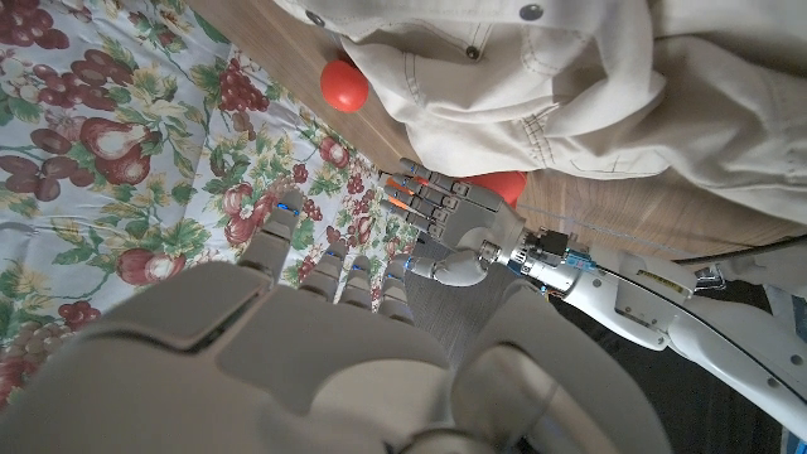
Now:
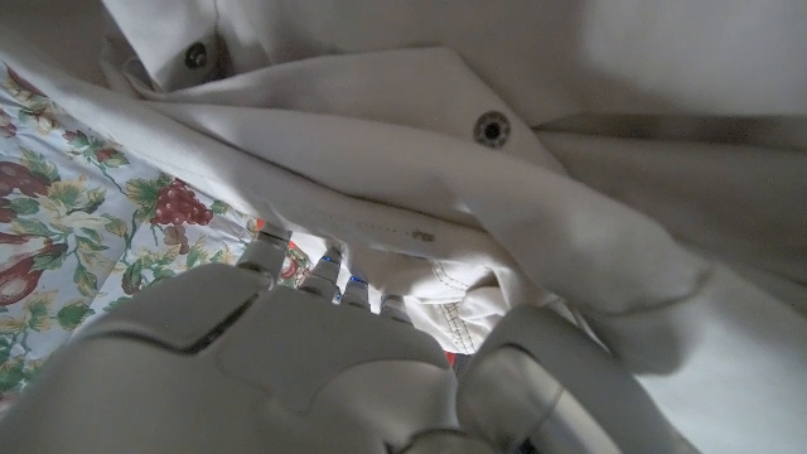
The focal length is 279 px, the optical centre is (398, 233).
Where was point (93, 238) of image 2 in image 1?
[179, 126]
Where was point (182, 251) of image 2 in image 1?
[250, 137]
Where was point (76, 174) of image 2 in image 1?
[149, 61]
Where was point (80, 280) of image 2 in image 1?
[179, 164]
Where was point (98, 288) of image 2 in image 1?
[194, 170]
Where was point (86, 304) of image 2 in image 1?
[189, 184]
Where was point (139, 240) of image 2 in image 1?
[214, 126]
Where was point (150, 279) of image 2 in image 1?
[231, 163]
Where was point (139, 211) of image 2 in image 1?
[207, 98]
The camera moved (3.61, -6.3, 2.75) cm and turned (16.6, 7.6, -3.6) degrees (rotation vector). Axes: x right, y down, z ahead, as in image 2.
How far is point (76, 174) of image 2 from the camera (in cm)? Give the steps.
Same point in image 1: (149, 61)
Lens distortion: small, but non-square pixels can throw off triangulation
Estimated depth ≈ 39.2 cm
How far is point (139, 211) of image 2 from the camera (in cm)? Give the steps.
Same point in image 1: (207, 98)
Lens distortion: small, but non-square pixels can throw off triangulation
Estimated depth ≈ 44.6 cm
